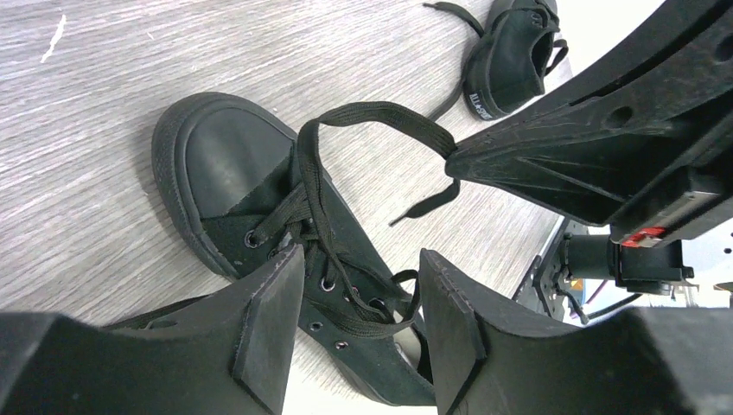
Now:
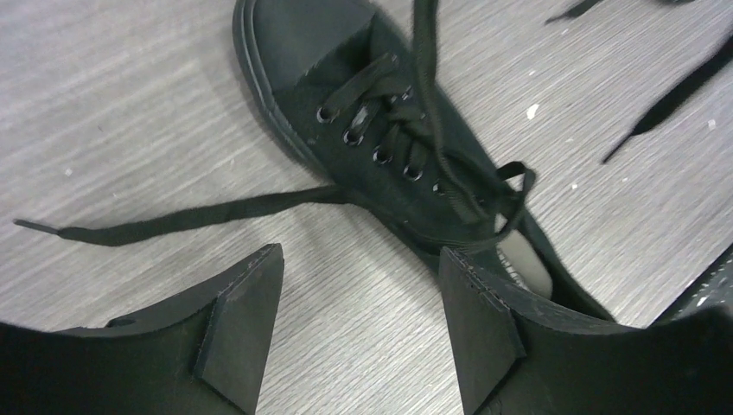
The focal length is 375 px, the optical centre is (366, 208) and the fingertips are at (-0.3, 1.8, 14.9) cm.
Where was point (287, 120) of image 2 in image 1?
[213, 244]
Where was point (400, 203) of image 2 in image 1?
[317, 311]
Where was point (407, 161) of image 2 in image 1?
[324, 274]
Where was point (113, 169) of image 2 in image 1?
out of view
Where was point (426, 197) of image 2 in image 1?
[338, 303]
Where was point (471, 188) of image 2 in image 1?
[374, 292]
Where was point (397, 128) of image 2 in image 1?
[315, 247]
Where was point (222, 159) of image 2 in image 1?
[128, 274]
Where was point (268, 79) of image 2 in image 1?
[196, 206]
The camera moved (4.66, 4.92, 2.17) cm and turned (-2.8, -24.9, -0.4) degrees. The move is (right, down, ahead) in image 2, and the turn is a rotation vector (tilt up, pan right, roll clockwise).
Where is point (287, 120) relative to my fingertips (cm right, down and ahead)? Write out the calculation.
In image 1: (213, 244)
Lens distortion: small
Corrected for the turn = (213, 244) rotated by (2.8, 24.9, 0.4) degrees = (384, 223)
Shift in y = 223 - 120 = 103 px
Pixels from centre = 223 - 208 = 15 px
Depth = (focal length * move down - pixels from centre * move ahead) / shift = (375 * 4.92 - 15 * 2.17) / 103 = (1845 - 32.55) / 103 = 1812.45 / 103 = 17.6 cm
Right of the camera = (x - centre x) * depth / focal length = (287 - 366) * 17.6 / 375 = -3.7 cm
Down from the camera = (y - centre y) * depth / focal length = (120 - 208) * 17.6 / 375 = -4.1 cm
From the fingertips = (right, down, depth) - fingertips = (-3.7, -4.1, 17.6) - (-0.3, 1.8, 14.9) = (-3.4, -5.9, 2.7) cm
Would the fingertips close on that exact spot? no
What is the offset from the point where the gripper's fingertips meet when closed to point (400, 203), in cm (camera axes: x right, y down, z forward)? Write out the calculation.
In image 1: (317, 311)
Lens distortion: small
Corrected for the turn = (317, 311) rotated by (2.8, 24.9, 0.4) degrees = (483, 295)
Shift in y = 295 - 203 = 92 px
Pixels from centre = 295 - 208 = 87 px
Depth = (focal length * move down - pixels from centre * move ahead) / shift = (375 * 4.92 - 87 * 2.17) / 92 = (1845 - 188.79) / 92 = 1656.21 / 92 = 18.0 cm
Right of the camera = (x - centre x) * depth / focal length = (400 - 366) * 18.0 / 375 = 1.6 cm
Down from the camera = (y - centre y) * depth / focal length = (203 - 208) * 18.0 / 375 = -0.2 cm
From the fingertips = (right, down, depth) - fingertips = (1.6, -0.2, 18.0) - (-0.3, 1.8, 14.9) = (1.9, -2.0, 3.1) cm
Would the fingertips close on that exact spot? no
